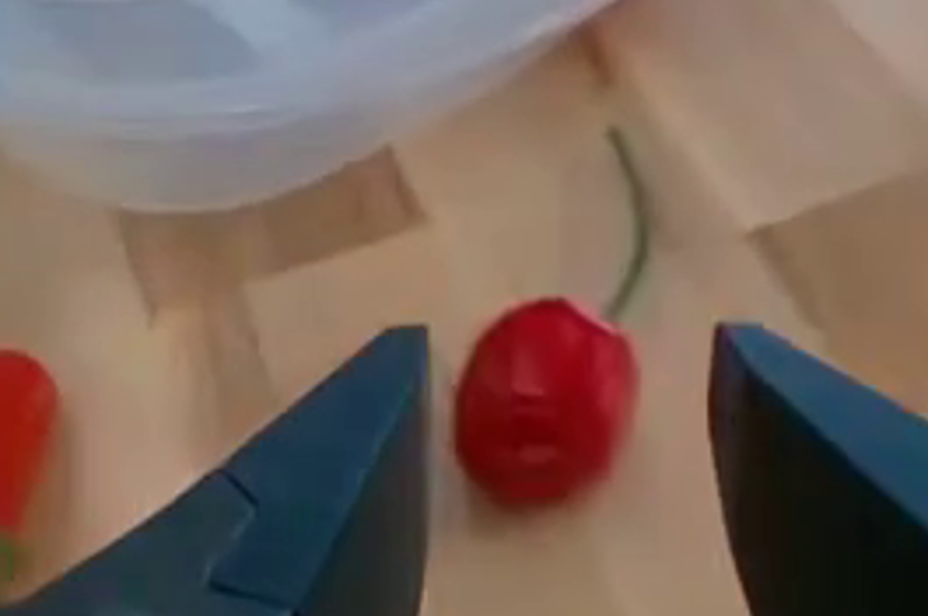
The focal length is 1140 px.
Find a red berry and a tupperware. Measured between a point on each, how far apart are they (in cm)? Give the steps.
Red berry: at (544, 390), depth ≈ 14.0 cm
Tupperware: at (281, 15), depth ≈ 13.4 cm
Difference across the image ≈ 5.5 cm
Depth difference = 14.0 - 13.4 = 0.6 cm
Distance = √(difference across the image² + depth difference²) = √(5.5² + 0.6²) = 5.5 cm
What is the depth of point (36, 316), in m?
0.158
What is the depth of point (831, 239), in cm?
17.5
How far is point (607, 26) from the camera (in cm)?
20.1
